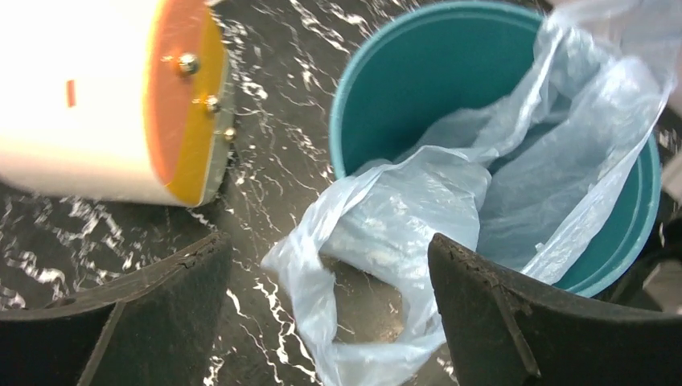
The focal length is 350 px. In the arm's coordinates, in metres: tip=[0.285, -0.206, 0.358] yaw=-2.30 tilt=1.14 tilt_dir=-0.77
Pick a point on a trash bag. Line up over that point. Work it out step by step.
Trash bag: at (557, 137)
Going straight down, the gripper lands at: (322, 251)
Gap right in the picture ≈ 0.196 m
Gap up in the picture ≈ 0.099 m
Picture right, in the arm's axes = (cos(yaw), sin(yaw)) = (cos(-2.30), sin(-2.30)) = (-0.666, -0.746)
Picture up, in the arm's axes = (-sin(yaw), cos(yaw)) = (0.746, -0.666)
Move = gap right × picture right + gap up × picture up = 0.196 × (-0.666, -0.746) + 0.099 × (0.746, -0.666) = (-0.057, -0.212) m
Target = tip + move = (0.285, -0.206) + (-0.057, -0.212) = (0.228, -0.418) m
Length of the move = √((-0.057)² + (-0.212)²) = 0.220 m
Lined up already (within 0.02 m)? 0.220 ≥ 0.02, so no
